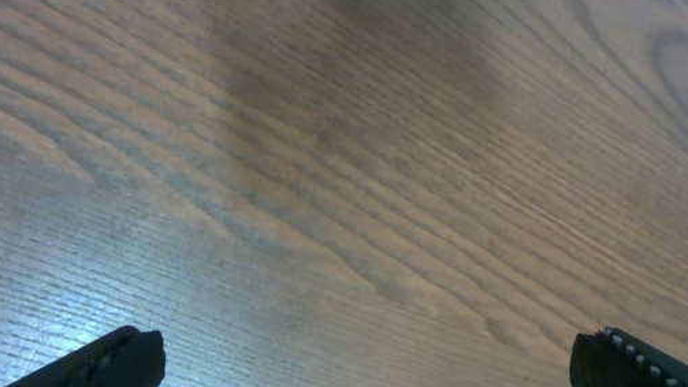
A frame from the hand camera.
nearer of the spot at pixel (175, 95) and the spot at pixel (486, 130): The spot at pixel (175, 95).
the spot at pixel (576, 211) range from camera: 0.30 metres.
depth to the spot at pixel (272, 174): 0.25 metres.
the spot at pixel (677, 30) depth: 0.33 metres.
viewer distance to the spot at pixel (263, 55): 0.24 metres.
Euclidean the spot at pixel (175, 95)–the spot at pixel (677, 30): 0.36 metres.
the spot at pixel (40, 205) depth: 0.22 metres.
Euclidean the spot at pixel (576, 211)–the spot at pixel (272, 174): 0.21 metres.
